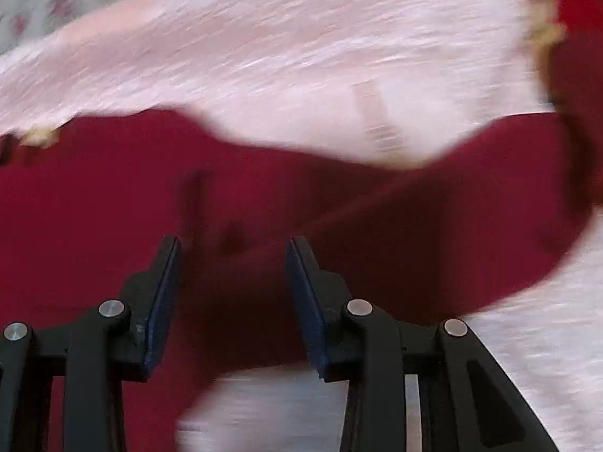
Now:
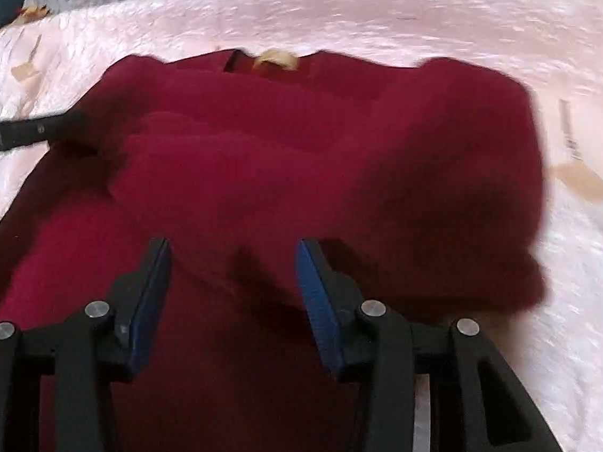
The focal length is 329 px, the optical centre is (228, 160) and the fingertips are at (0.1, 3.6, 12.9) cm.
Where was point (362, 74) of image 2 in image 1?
[106, 134]
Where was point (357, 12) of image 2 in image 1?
[100, 61]
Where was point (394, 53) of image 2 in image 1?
[144, 94]
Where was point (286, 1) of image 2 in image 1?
[35, 72]
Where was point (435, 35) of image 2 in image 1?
[184, 60]
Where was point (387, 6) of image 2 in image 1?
[124, 46]
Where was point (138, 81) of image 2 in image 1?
out of view
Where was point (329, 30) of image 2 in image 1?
[80, 88]
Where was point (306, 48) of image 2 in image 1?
[65, 114]
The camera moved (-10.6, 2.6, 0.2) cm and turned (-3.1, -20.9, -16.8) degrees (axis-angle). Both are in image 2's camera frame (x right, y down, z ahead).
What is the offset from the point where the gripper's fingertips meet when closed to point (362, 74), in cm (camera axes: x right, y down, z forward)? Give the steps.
Same point in image 1: (106, 134)
Lens distortion: too large to triangulate
Depth ~ 25.7 cm
Right of the camera ~ 11.4 cm
Down from the camera ~ -7.3 cm
Offset = (right, down, depth) - fingertips = (11.4, -7.3, 25.7) - (0.1, 3.6, 12.9) = (11.3, -10.9, 12.8) cm
Is that point where the fingertips would close? no
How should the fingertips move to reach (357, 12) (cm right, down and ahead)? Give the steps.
Same point in image 1: (100, 61)
Lens distortion: too large to triangulate
Depth ~ 26.9 cm
Right of the camera ~ 12.1 cm
Down from the camera ~ -13.9 cm
Offset = (right, down, depth) - fingertips = (12.1, -13.9, 26.9) - (0.1, 3.6, 12.9) = (12.0, -17.5, 14.0) cm
Is that point where the fingertips would close? no
